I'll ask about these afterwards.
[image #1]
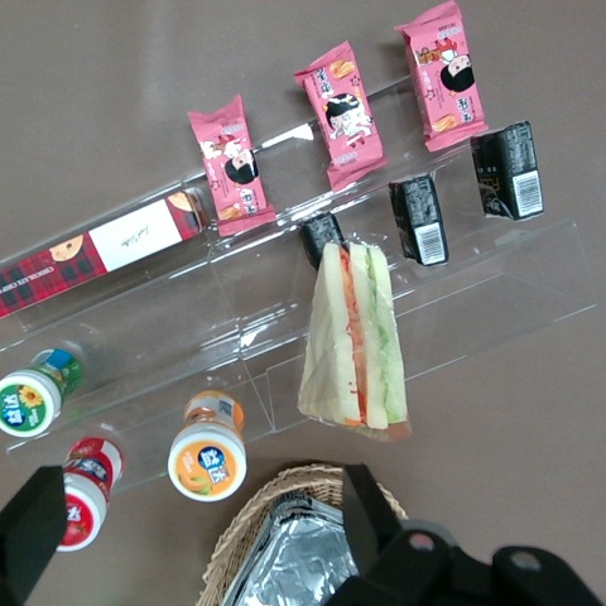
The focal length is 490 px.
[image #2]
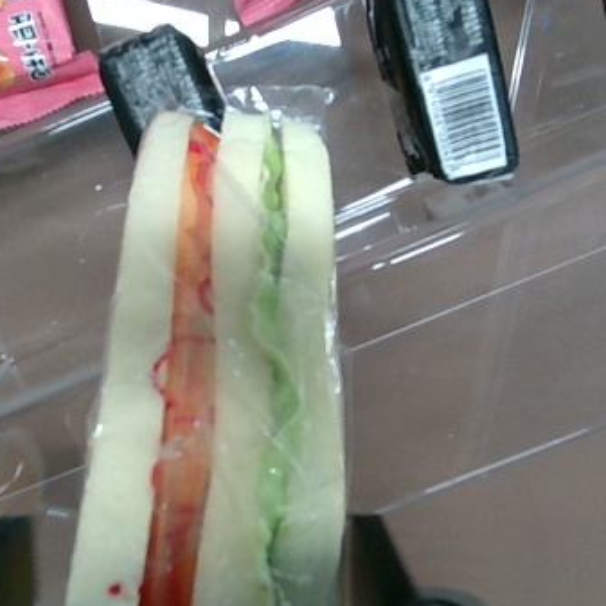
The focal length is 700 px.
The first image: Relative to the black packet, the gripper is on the left.
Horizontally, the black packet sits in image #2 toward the left.
